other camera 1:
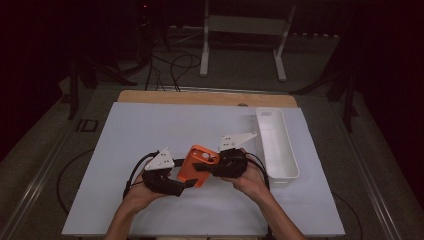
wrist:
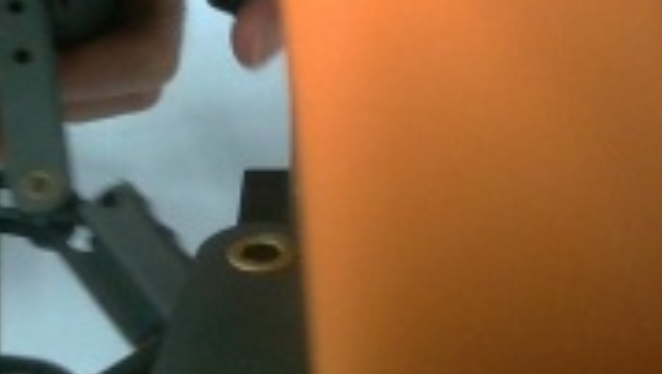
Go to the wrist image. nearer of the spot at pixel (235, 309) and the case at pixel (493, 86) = case at pixel (493, 86)
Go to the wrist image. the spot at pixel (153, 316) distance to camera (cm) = 12.8
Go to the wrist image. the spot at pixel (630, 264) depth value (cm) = 5.4
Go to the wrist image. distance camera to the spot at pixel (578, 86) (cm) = 5.4
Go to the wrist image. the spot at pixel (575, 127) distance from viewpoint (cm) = 5.4
